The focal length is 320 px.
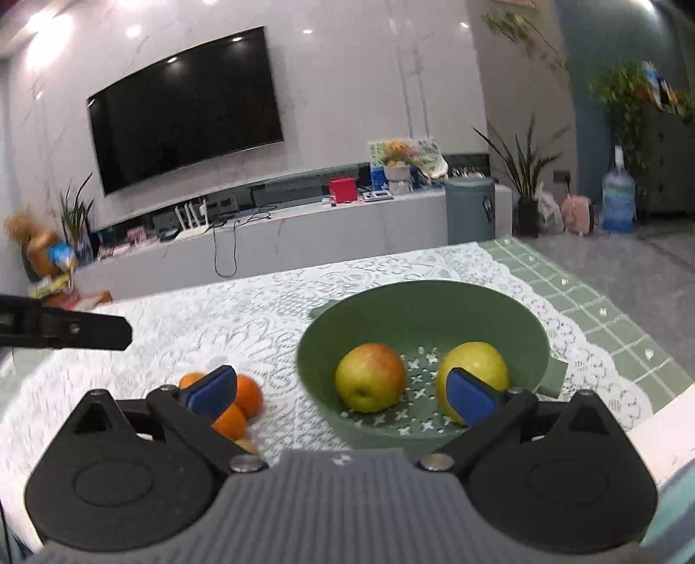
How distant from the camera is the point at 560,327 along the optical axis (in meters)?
0.338

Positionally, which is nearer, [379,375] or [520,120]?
[379,375]

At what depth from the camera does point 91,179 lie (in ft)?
5.339

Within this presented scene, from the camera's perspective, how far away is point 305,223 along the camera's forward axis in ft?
5.339

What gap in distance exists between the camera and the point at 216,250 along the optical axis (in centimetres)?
166.0

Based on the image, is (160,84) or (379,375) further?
(160,84)

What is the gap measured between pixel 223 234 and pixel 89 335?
1615 mm

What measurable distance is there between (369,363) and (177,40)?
215.4cm

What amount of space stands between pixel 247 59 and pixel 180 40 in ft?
1.731

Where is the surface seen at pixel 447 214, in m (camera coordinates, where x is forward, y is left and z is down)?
(1.553, -0.527, -0.388)

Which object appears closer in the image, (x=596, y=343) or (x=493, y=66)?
(x=596, y=343)

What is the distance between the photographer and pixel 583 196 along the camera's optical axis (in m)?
1.846

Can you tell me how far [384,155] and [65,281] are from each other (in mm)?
2212

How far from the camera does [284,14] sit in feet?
4.341

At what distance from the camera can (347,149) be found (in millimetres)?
1729

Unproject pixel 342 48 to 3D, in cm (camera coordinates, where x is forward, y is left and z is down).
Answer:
(145.1, -0.4, -136.1)

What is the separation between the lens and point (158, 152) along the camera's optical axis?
1.552 metres

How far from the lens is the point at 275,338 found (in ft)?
1.399

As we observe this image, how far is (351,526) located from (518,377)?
0.247 meters

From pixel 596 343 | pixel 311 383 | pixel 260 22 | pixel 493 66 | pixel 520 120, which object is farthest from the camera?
pixel 520 120

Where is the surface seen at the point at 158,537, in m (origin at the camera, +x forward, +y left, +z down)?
(0.033, 0.028, 0.038)

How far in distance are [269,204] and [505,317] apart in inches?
71.09

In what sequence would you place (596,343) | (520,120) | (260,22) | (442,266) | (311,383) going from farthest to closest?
(520,120) → (260,22) → (442,266) → (596,343) → (311,383)
